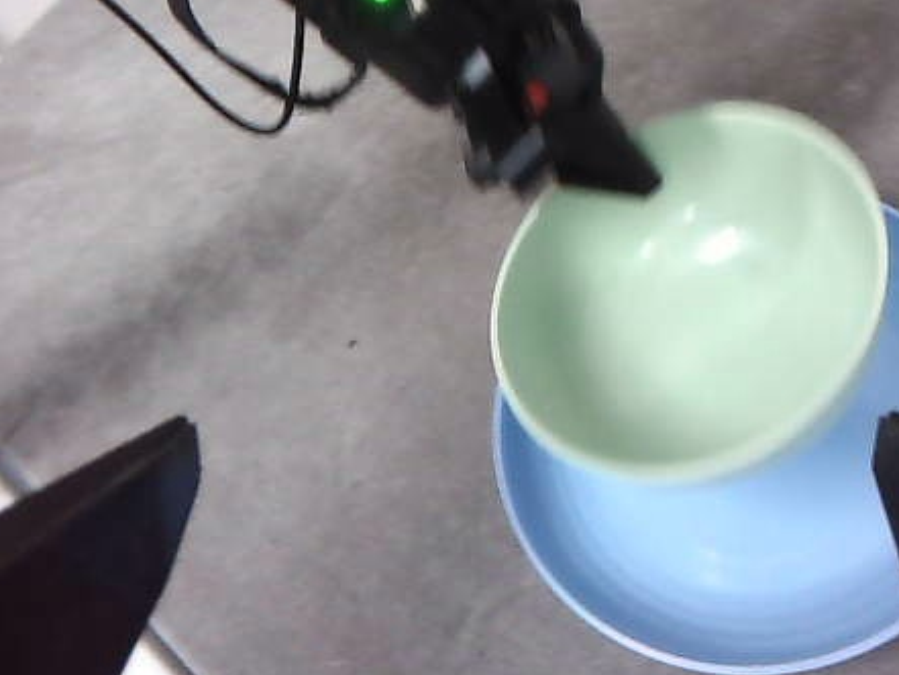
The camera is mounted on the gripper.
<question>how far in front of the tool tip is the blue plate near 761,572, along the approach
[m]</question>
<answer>0.165 m</answer>
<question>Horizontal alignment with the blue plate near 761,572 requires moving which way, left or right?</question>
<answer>right</answer>
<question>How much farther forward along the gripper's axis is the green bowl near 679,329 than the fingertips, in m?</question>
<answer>0.200 m</answer>
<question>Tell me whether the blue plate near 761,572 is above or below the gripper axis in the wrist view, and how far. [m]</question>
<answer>0.169 m down</answer>
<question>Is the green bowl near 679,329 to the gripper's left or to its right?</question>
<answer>right</answer>
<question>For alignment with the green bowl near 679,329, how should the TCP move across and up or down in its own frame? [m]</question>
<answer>0.053 m right and 0.088 m down</answer>
